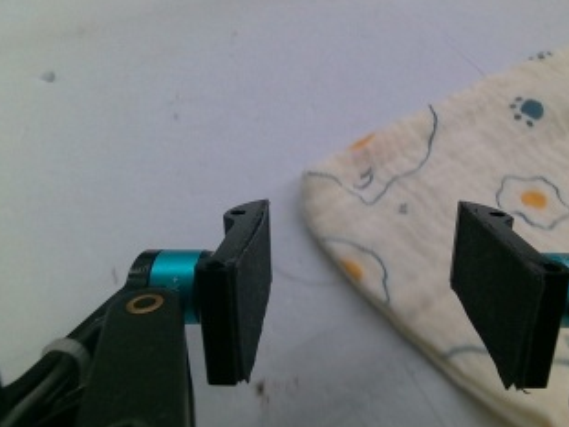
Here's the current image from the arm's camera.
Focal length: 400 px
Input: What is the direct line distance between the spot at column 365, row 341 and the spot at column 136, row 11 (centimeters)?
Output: 19.4 cm
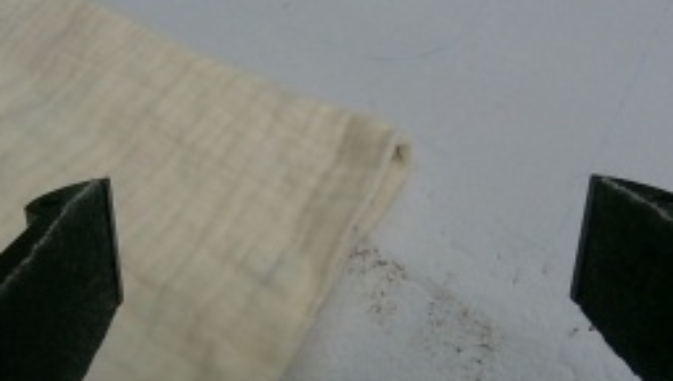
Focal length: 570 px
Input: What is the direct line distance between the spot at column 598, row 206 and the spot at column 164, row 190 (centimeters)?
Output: 13.5 cm
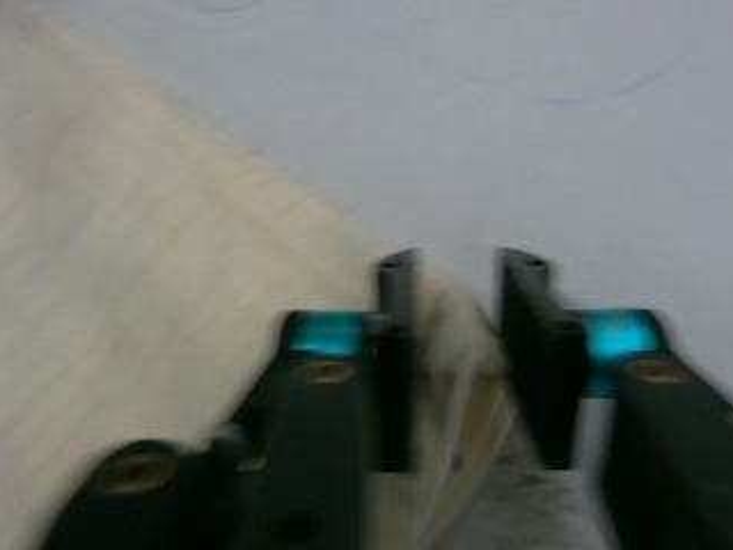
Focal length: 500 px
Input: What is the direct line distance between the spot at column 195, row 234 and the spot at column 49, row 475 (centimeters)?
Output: 5.7 cm
